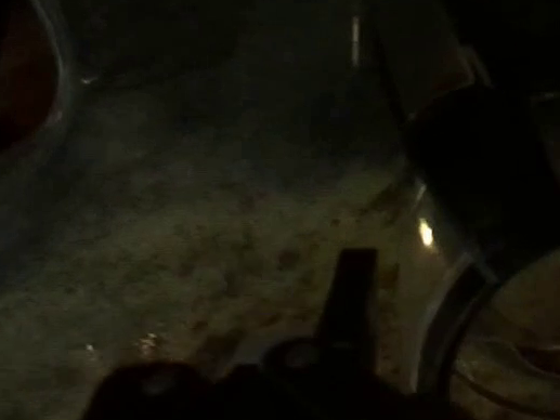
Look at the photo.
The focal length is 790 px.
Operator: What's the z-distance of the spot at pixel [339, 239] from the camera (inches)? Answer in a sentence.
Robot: In camera coordinates, the spot at pixel [339, 239] has a depth of 15.1in.
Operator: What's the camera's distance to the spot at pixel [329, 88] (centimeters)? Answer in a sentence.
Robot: Along the camera's viewing axis, the spot at pixel [329, 88] is 36.4cm out.
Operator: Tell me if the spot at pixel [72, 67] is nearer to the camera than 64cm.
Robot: Yes.
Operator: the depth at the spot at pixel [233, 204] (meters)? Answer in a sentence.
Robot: In this image, the depth of the spot at pixel [233, 204] is roughly 0.390m.
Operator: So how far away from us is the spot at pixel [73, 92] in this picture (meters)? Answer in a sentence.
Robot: The estimated depth of the spot at pixel [73, 92] from the camera is 0.389m.
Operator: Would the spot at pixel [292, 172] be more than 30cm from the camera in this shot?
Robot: Yes.
